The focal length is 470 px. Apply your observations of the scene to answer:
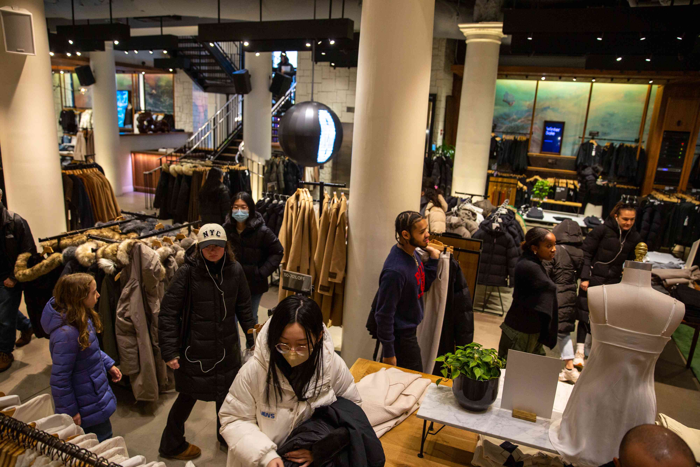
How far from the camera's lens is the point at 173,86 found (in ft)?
57.8

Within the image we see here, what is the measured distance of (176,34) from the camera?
12320 millimetres

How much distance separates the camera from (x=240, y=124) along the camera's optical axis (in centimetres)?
1321

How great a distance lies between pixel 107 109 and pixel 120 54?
6.65m

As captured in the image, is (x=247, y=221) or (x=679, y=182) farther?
(x=679, y=182)

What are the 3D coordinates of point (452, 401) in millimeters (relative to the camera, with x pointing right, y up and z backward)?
(491, -808, -2246)

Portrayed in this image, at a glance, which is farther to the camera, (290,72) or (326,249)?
(290,72)

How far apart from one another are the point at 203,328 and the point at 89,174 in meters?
5.18

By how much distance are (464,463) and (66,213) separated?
21.7 feet

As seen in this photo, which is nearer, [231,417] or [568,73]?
[231,417]

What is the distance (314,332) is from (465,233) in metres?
4.13

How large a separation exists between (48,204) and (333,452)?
17.9 ft

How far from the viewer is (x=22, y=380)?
12.8 ft

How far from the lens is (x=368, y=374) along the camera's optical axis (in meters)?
2.85

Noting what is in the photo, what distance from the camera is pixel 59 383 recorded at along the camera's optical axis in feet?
8.18

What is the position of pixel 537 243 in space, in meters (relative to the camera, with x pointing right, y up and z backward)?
(1.31, -0.07, -3.25)

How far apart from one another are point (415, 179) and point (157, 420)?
8.95 ft

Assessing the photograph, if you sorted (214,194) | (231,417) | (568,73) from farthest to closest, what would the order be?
(568,73)
(214,194)
(231,417)

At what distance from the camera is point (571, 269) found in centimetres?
455

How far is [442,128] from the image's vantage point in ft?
38.9

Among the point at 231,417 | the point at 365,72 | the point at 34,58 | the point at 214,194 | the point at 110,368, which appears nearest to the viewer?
the point at 231,417

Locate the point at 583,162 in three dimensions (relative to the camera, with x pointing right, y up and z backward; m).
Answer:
(5.78, 1.77, -11.60)

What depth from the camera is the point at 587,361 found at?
78.0 inches
